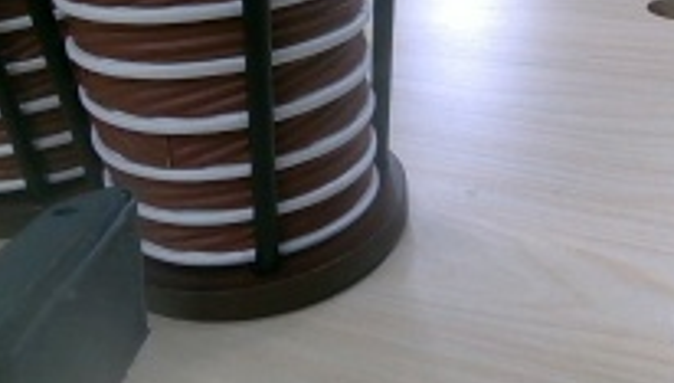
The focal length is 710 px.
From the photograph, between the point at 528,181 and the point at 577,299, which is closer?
the point at 577,299

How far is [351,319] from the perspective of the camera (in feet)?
0.660

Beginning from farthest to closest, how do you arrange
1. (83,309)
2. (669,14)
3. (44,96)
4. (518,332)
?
(669,14) > (44,96) > (518,332) > (83,309)

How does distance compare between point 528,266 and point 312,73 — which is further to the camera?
point 528,266

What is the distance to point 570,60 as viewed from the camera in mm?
347

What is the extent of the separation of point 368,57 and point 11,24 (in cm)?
11.6

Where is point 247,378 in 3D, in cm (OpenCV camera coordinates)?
(-2.3, 4.8, 18.5)

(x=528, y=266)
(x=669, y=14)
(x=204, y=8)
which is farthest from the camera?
(x=669, y=14)

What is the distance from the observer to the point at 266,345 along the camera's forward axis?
0.639 feet

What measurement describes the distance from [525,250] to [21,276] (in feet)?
0.565

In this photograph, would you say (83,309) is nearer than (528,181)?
Yes

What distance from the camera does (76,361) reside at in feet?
0.259

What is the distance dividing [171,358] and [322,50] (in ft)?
0.302

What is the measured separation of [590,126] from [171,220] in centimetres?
17.7

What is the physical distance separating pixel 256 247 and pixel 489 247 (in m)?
0.074

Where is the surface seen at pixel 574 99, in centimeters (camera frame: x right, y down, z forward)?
(10.4, -4.0, 30.9)

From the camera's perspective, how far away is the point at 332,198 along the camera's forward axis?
0.682 feet

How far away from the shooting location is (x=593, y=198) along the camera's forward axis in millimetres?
242

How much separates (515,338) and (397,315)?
0.033m

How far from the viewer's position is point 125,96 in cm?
18.5

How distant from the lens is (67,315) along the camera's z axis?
0.076 m

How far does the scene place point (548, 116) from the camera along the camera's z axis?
11.75 inches

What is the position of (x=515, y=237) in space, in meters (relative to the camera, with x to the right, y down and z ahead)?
(0.057, 0.015, 0.226)
